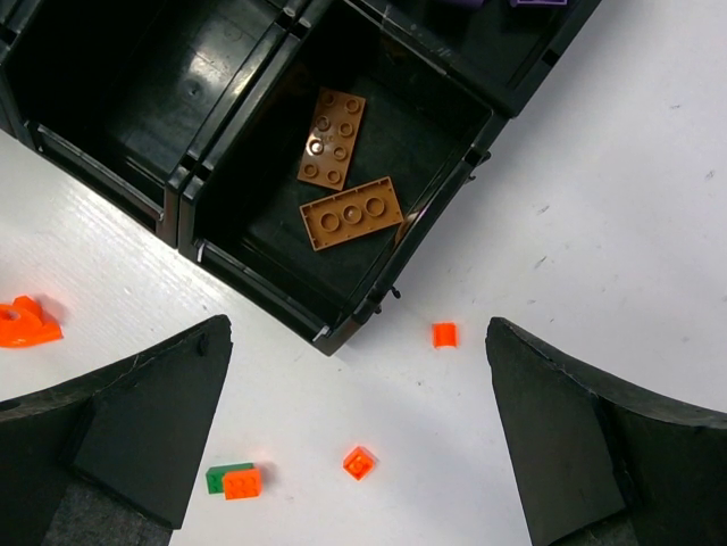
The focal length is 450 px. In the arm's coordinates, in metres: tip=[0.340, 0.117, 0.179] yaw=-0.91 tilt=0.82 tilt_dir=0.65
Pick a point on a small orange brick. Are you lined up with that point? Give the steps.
Small orange brick: pixel (241, 484)
Going straight down, the gripper lands at: (364, 295)
Offset right in the image ≈ -0.088 m
Offset up in the image ≈ -0.139 m
Image right, in the arm's axes = (cos(yaw), sin(yaw)) = (cos(-0.91), sin(-0.91)) = (0.614, -0.790)
Image up, in the arm's axes = (-sin(yaw), cos(yaw)) = (0.790, 0.614)
Move = offset right × image right + offset up × image up = -0.088 × (0.614, -0.790) + (-0.139) × (0.790, 0.614) = (-0.164, -0.016) m
New position = tip + move = (0.340, 0.117) + (-0.164, -0.016) = (0.176, 0.101) m
Length of the move = √((-0.164)² + (-0.016)²) = 0.165 m
Lined up (within 0.02 m)? 0.165 ≥ 0.02, so no
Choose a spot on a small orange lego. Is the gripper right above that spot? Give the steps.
Small orange lego: pixel (359, 463)
Going straight down, the gripper lands at: (364, 295)
Offset right in the image ≈ -0.006 m
Offset up in the image ≈ -0.130 m
Image right, in the arm's axes = (cos(yaw), sin(yaw)) = (cos(-0.91), sin(-0.91)) = (0.614, -0.790)
Image up, in the arm's axes = (-sin(yaw), cos(yaw)) = (0.790, 0.614)
Move = offset right × image right + offset up × image up = -0.006 × (0.614, -0.790) + (-0.130) × (0.790, 0.614) = (-0.106, -0.075) m
New position = tip + move = (0.340, 0.117) + (-0.106, -0.075) = (0.234, 0.042) m
Length of the move = √((-0.106)² + (-0.075)²) = 0.130 m
Lined up (within 0.02 m)? 0.130 ≥ 0.02, so no
